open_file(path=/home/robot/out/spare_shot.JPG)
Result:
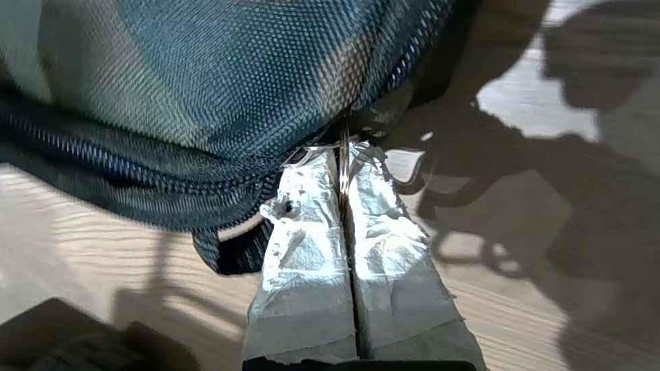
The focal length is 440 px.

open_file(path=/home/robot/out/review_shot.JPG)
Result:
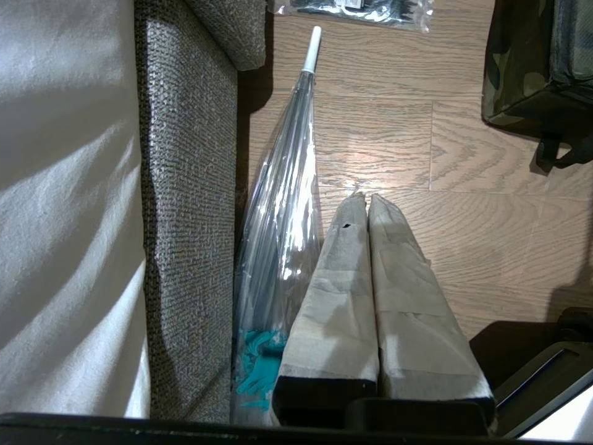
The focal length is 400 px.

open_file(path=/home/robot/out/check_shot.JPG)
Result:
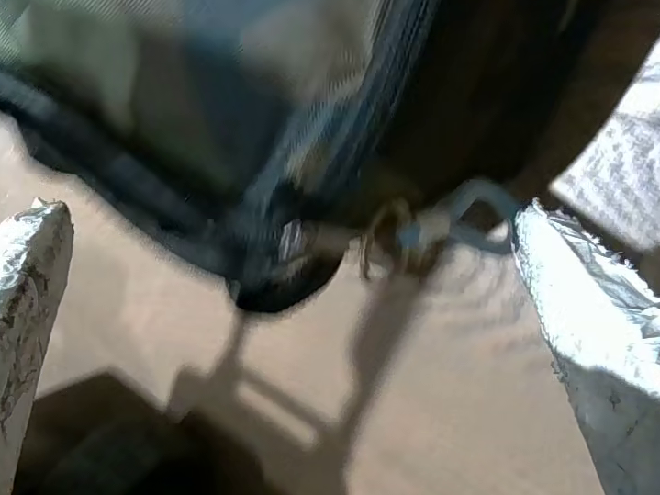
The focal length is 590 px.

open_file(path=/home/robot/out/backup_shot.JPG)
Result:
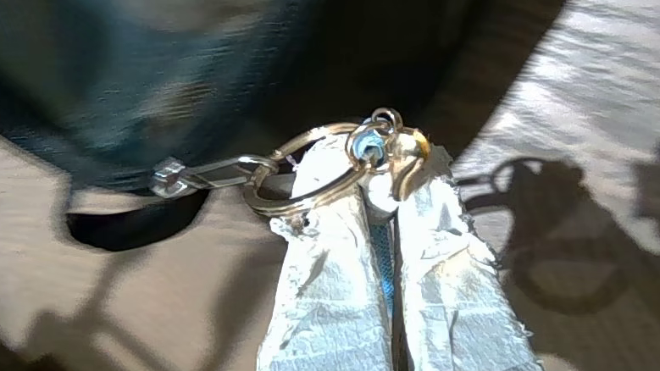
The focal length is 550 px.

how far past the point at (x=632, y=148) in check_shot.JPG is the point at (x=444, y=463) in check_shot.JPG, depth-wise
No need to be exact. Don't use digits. eight centimetres
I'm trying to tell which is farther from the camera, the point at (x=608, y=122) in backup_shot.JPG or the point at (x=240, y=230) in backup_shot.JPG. the point at (x=240, y=230) in backup_shot.JPG
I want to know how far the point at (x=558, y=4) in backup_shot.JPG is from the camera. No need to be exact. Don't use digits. twenty-six centimetres
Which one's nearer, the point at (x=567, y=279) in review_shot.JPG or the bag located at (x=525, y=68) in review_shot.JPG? the bag located at (x=525, y=68) in review_shot.JPG
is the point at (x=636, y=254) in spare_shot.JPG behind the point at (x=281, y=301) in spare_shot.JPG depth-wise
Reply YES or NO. YES
